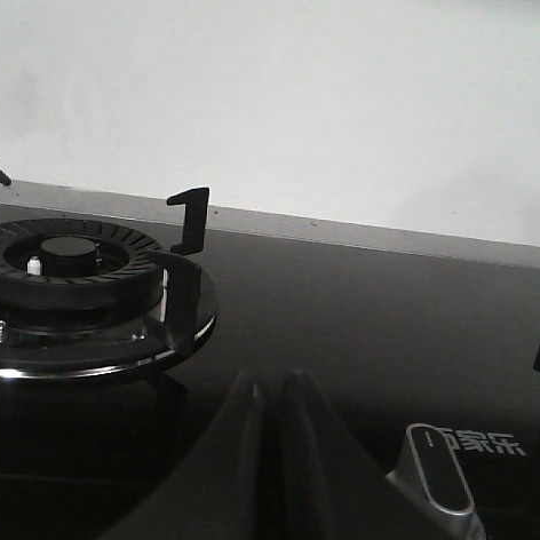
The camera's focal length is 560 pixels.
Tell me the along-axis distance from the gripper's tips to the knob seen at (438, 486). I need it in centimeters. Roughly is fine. 4 cm
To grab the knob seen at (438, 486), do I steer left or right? right
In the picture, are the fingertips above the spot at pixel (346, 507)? yes
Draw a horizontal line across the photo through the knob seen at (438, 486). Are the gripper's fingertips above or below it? above
